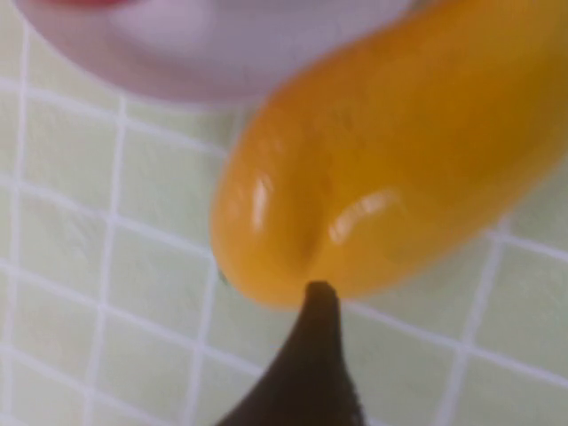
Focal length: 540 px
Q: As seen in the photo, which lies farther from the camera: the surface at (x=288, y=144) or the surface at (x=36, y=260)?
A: The surface at (x=36, y=260).
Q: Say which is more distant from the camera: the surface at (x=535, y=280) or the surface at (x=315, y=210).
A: The surface at (x=535, y=280).
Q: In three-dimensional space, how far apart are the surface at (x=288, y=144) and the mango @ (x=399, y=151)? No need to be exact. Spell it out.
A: Three centimetres.
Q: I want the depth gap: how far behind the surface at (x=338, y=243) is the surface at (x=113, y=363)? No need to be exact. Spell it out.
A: Eleven centimetres.
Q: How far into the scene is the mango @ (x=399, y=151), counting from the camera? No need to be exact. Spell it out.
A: Fifteen centimetres.
